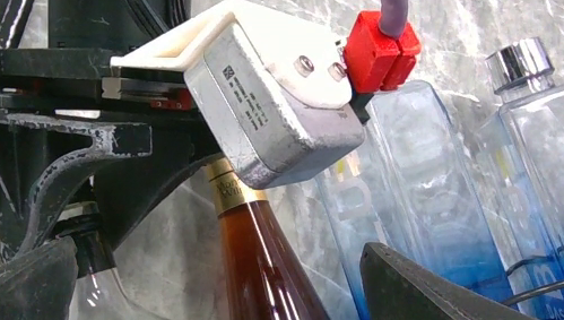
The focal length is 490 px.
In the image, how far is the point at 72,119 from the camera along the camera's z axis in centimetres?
16.5

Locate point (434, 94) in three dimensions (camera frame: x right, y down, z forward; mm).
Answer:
(80, -34, 271)

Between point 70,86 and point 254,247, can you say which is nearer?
point 70,86

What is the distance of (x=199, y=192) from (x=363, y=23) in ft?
0.597

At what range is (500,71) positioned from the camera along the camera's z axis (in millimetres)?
311

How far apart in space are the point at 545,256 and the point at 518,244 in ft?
0.138

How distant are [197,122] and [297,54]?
6.2 cm

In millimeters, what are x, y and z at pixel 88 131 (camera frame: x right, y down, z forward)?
(-62, -9, 153)

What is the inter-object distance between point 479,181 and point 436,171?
103 millimetres

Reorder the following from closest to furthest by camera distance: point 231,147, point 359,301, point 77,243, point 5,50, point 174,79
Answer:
point 231,147
point 174,79
point 5,50
point 77,243
point 359,301

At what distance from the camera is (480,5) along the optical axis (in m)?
0.391

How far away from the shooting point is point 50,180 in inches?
6.85

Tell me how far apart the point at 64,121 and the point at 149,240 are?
150 mm

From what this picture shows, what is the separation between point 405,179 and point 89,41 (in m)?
0.163

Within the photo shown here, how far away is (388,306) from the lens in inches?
4.88

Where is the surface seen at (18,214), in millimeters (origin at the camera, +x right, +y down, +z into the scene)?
(-112, 23, 197)

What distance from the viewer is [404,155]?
257 millimetres

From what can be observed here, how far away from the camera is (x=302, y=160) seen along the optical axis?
0.133 metres

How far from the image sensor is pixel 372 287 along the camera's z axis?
138mm

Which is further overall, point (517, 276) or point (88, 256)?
point (517, 276)

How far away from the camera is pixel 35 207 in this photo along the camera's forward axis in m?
0.186

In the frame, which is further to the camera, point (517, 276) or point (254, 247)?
point (517, 276)

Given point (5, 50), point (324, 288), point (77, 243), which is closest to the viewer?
point (5, 50)
